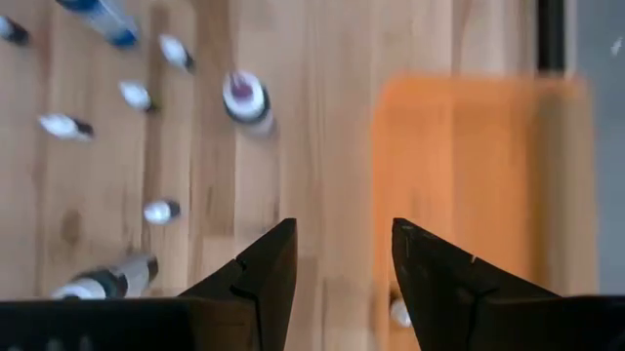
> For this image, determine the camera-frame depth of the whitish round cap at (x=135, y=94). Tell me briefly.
About 26.9cm from the camera.
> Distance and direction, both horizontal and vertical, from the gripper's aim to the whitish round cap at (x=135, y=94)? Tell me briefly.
16.6cm left and 2.7cm up.
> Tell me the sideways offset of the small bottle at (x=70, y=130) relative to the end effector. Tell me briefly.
22.6cm left, approximately.
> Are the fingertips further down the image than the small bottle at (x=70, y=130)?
Yes.
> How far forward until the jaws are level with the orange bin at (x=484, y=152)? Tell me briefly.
22.4cm in the pointing direction.
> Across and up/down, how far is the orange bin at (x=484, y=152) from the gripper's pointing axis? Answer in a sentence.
You'd move 16.7cm right and 3.7cm down.
